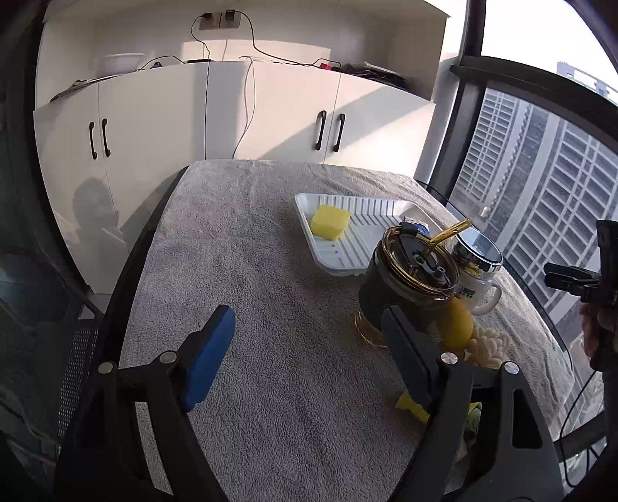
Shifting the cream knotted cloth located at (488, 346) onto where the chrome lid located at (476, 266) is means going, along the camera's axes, 0 cm left, 8 cm up and 3 cm forward.
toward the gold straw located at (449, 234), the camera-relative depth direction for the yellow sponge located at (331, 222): closer
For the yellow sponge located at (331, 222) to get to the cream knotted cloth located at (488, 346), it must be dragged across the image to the right.
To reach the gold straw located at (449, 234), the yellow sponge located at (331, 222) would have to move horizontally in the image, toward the right.
